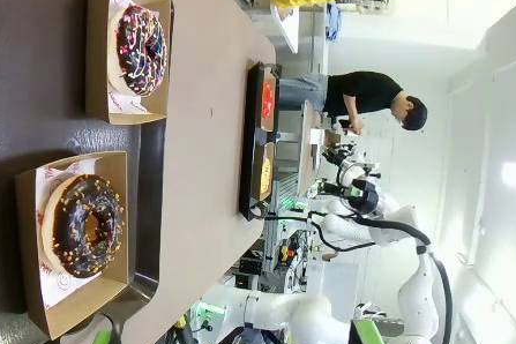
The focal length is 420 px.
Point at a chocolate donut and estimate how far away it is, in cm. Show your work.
Pixel: (86, 197)
Opposite edges: (82, 174), (82, 277)
Apparent size = 277 - 174 = 103 px
Actual size ≈ 9.0 cm
Depth = focal length * actual size / apparent size = 420 * 9.0 / 103 = 36.7 cm
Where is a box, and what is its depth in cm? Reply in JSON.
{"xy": [57, 319], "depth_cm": 32.8}
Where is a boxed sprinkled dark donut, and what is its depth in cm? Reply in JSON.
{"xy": [129, 13], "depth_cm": 37.7}
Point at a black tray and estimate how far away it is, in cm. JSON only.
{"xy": [31, 122], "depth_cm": 31.1}
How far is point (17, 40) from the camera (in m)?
0.279
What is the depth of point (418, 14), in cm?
399.1
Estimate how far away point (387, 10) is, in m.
4.092
